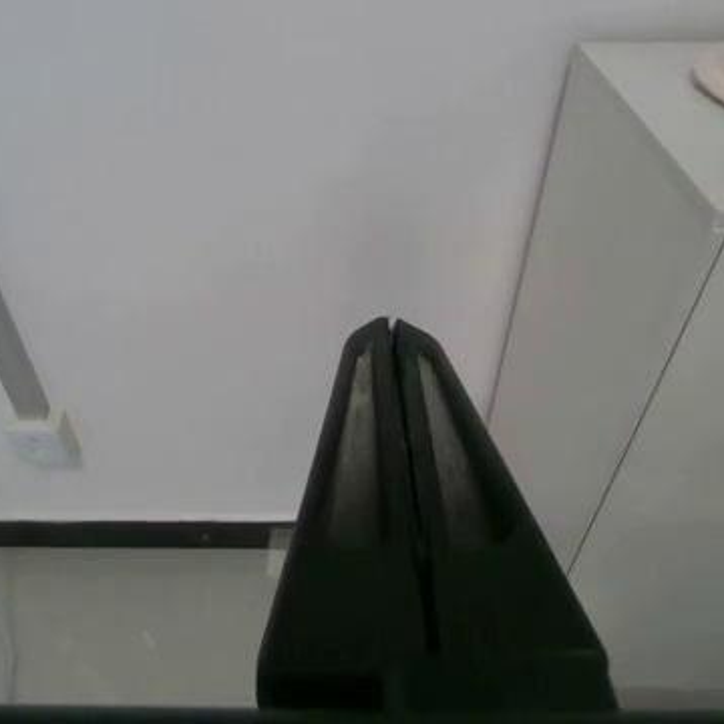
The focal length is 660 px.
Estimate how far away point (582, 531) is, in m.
0.489
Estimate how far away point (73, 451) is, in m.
0.812
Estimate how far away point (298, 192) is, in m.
0.584
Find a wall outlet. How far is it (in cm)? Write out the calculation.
Pixel: (43, 439)
Edge pixels: (14, 450), (72, 436)
Span in the image = sqrt((72 - 14)**2 + (450 - 436)**2) = 60 px
Physical span ~ 7.3 cm
Distance from the camera = focal length * physical span / span in the image = 660 * 7.3 / 60 = 80.3 cm
